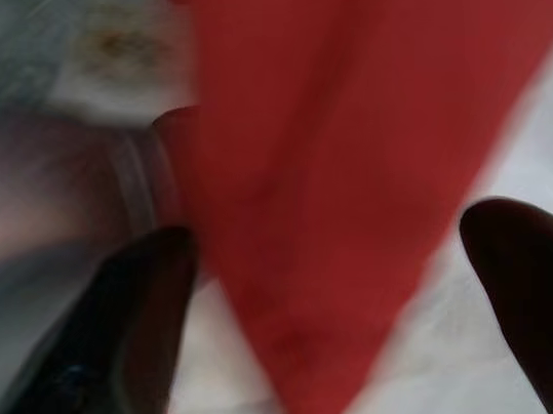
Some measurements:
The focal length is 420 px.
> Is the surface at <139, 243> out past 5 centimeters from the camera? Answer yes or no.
yes
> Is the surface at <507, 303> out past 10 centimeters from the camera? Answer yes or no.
no
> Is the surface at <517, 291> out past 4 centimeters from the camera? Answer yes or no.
yes
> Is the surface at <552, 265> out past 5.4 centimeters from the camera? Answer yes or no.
yes
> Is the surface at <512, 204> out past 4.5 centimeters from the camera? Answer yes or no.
yes
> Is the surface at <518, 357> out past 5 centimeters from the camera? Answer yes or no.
yes
